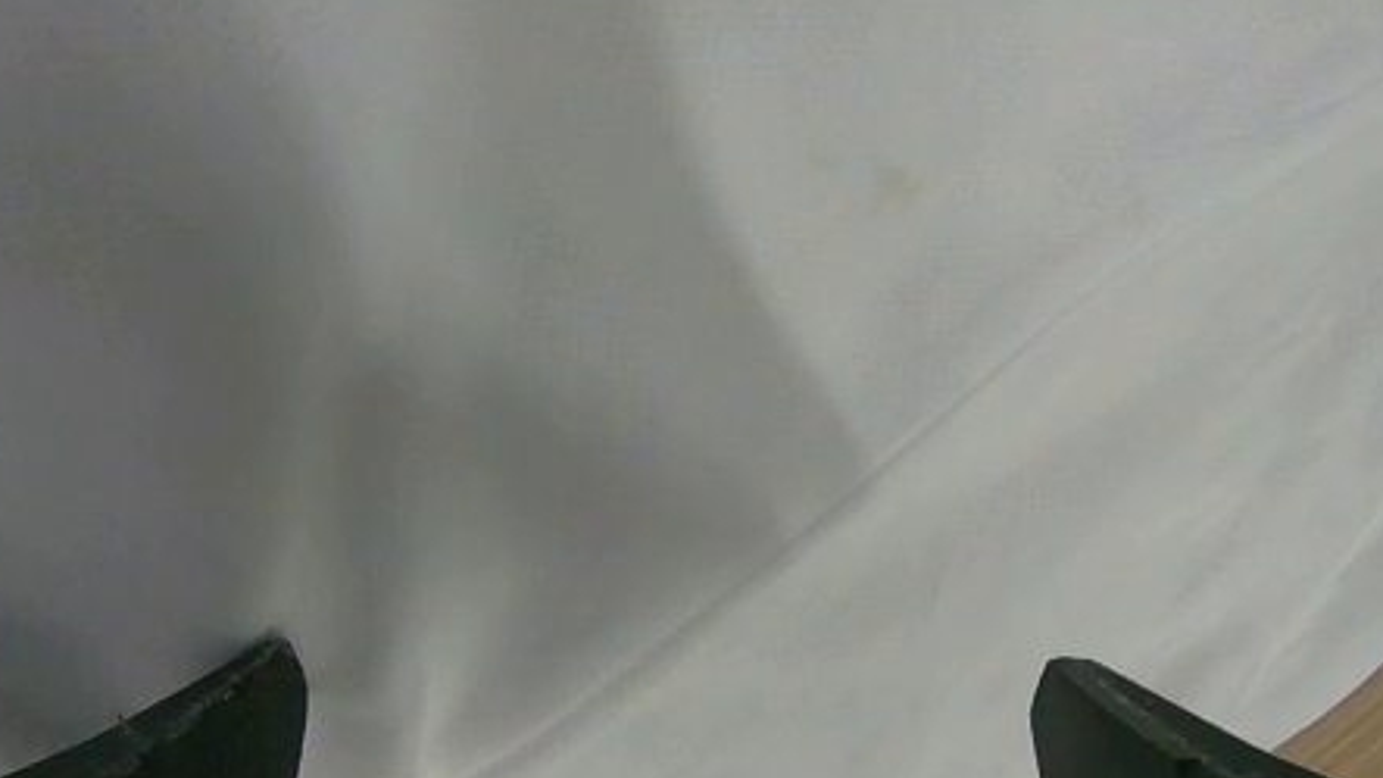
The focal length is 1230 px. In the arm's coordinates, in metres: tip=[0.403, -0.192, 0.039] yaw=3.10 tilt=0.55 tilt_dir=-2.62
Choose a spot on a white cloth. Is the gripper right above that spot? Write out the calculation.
White cloth: at (697, 264)
Spot straight below the gripper: (596, 564)
Error right in the picture ≈ 0.014 m
Error up in the picture ≈ 0.042 m
Picture right, in the arm's axes = (cos(yaw), sin(yaw)) = (cos(3.10), sin(3.10)) = (-0.999, 0.042)
Picture up, in the arm's axes = (-sin(yaw), cos(yaw)) = (-0.042, -0.999)
Move = error right × picture right + error up × picture up = 0.014 × (-0.999, 0.042) + 0.042 × (-0.042, -0.999) = (-0.016, -0.041) m
New position = tip + move = (0.403, -0.192) + (-0.016, -0.041) = (0.387, -0.233) m
Length of the move = √((-0.016)² + (-0.041)²) = 0.044 m
Lined up (within 0.02 m)? 0.044 ≥ 0.02, so no
